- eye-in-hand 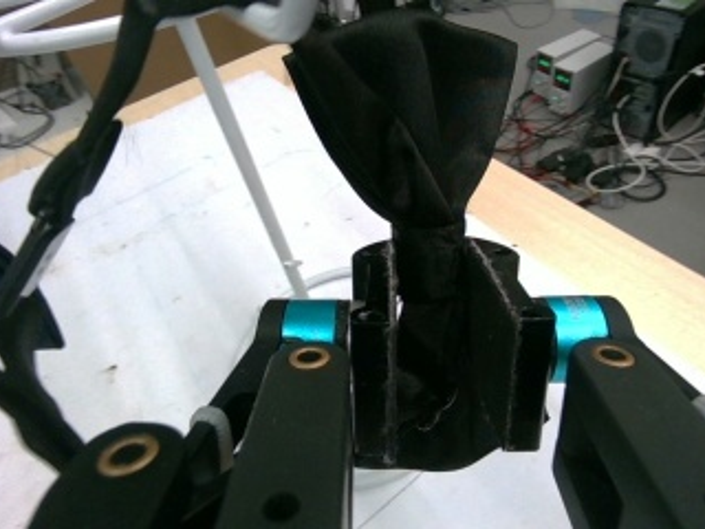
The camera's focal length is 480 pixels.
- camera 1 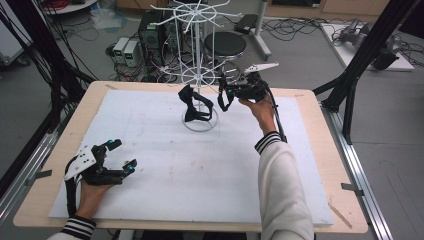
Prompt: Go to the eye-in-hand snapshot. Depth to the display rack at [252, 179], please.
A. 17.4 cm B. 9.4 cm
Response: A

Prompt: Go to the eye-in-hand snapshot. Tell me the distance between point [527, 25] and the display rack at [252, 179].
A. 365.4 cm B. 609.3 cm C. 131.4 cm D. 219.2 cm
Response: D

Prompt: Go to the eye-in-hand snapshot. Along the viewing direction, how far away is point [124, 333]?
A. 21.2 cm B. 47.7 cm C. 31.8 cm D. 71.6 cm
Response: C

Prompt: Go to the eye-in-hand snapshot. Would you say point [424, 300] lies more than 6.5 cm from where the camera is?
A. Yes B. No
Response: A

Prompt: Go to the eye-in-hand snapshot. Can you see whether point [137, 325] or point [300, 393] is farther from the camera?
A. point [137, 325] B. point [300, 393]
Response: A

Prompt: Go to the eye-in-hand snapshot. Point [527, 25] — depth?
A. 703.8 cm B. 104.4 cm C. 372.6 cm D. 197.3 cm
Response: D

